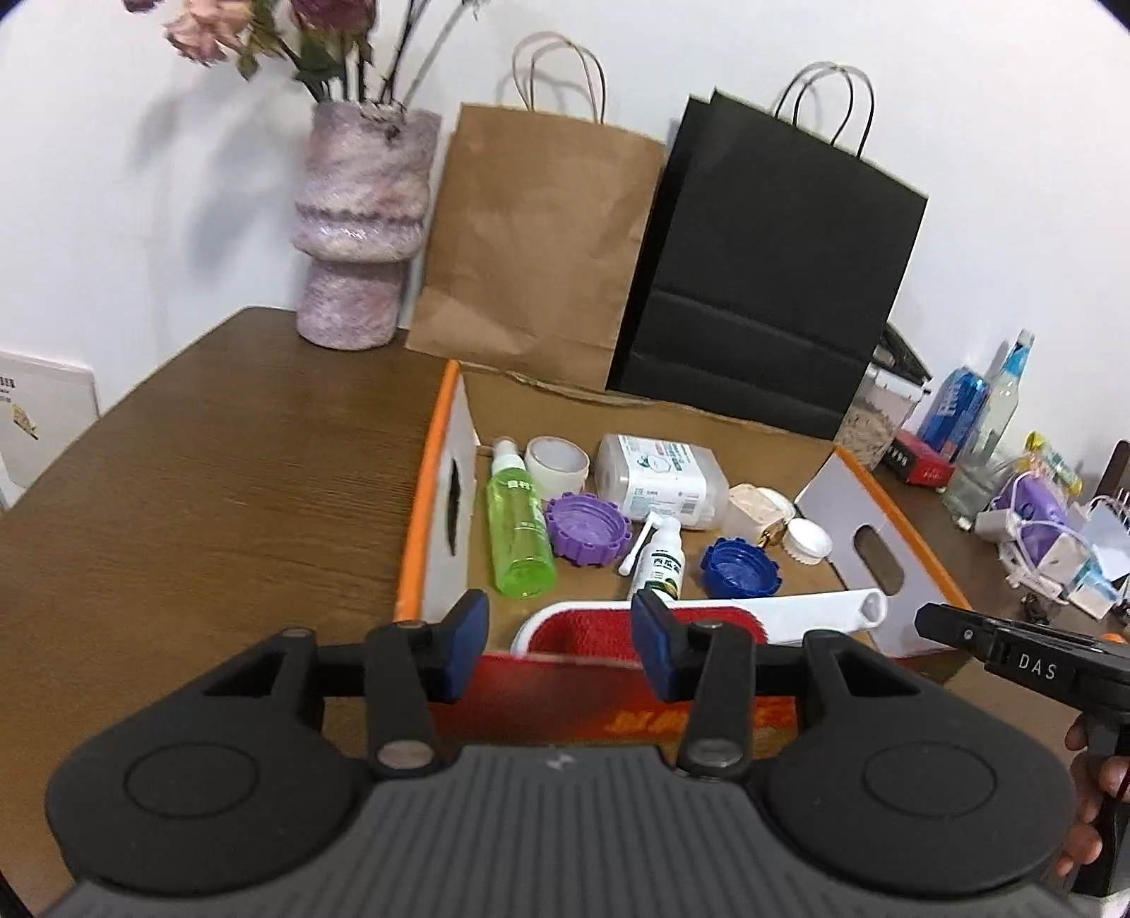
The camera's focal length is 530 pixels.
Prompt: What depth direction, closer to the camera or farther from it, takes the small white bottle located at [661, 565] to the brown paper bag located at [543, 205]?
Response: farther

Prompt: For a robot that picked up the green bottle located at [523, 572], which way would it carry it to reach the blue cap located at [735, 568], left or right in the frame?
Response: right

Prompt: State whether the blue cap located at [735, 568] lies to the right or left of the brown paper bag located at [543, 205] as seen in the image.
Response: right

